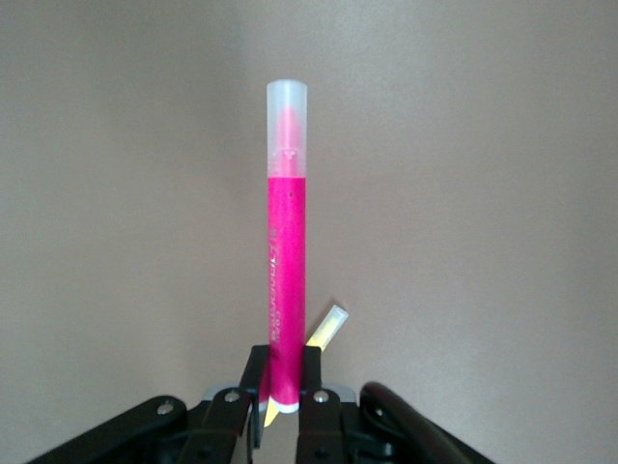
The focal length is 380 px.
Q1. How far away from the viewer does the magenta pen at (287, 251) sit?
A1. 0.137 metres

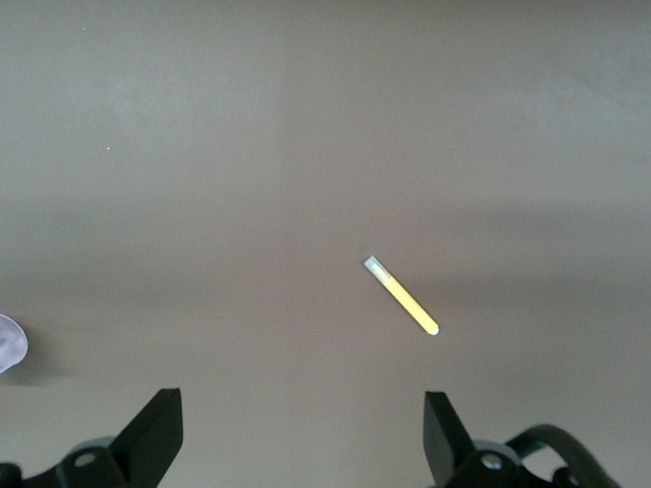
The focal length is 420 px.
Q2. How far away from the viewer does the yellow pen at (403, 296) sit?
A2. 0.520 metres

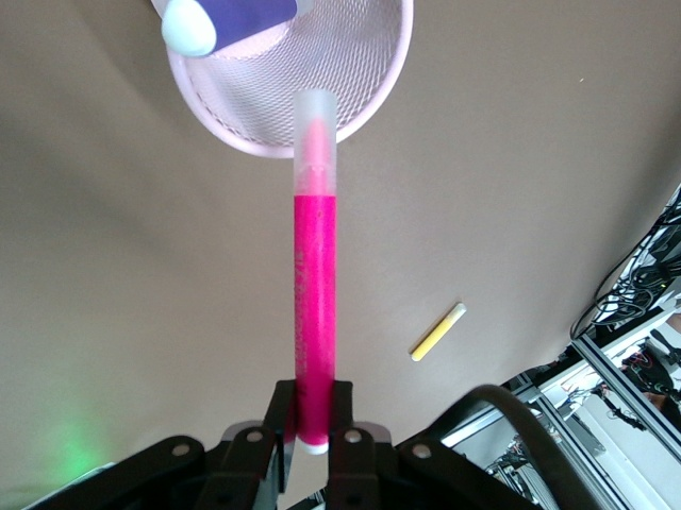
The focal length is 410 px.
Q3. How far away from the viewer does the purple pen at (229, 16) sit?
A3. 0.118 metres

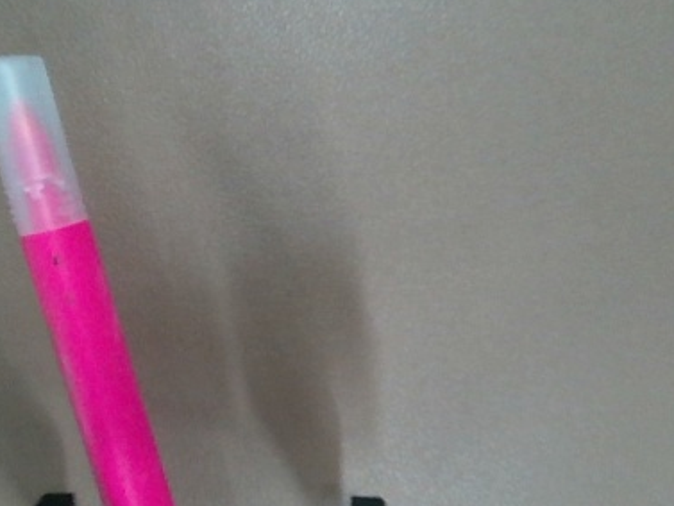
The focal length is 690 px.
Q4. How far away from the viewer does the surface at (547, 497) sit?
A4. 0.175 metres

